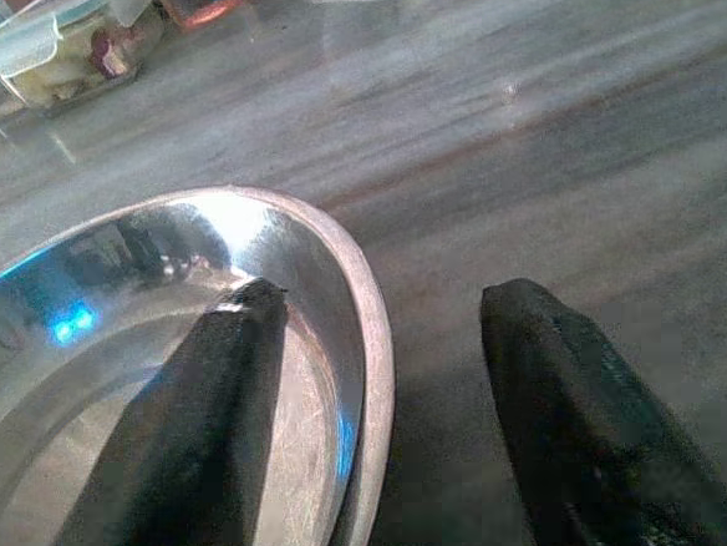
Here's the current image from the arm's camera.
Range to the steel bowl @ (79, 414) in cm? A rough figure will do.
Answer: 16cm
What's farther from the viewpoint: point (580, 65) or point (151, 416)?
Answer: point (580, 65)
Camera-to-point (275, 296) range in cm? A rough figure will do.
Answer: 10cm
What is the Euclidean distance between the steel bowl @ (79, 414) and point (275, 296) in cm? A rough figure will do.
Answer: 10cm
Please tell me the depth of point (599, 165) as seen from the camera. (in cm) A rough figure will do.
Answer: 14cm
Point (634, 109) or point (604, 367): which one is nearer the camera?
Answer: point (604, 367)
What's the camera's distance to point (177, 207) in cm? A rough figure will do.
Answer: 15cm
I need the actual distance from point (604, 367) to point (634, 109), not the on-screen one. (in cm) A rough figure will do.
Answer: 12cm
